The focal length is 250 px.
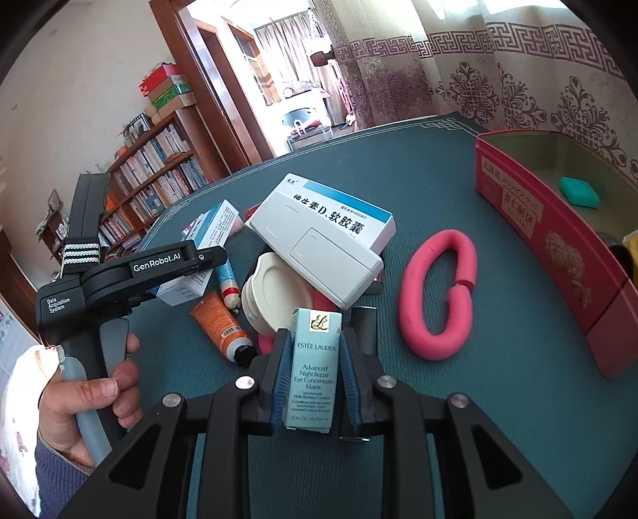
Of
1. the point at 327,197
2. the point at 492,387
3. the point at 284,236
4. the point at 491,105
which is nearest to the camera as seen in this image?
the point at 492,387

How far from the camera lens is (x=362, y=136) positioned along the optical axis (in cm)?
43.0

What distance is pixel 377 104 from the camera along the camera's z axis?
0.462 m

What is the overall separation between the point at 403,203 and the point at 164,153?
4.964 ft

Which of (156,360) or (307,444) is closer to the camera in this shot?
(307,444)

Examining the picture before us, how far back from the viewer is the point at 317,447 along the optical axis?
0.379 ft

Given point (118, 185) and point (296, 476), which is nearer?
point (296, 476)

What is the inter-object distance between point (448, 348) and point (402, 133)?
16.38 inches

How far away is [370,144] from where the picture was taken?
0.390 m

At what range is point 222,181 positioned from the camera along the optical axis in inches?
21.15

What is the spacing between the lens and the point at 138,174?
123.3 centimetres

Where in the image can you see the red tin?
(558, 248)

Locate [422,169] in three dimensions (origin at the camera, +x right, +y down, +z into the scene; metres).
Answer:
(0.140, -0.136, 0.278)

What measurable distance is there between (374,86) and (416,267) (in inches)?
19.68

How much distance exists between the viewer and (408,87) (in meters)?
0.429

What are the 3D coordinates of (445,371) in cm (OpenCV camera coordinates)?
(7.6, 5.7, 12.1)

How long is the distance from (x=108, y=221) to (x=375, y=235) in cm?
219.5

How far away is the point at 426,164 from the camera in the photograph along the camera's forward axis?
284 millimetres
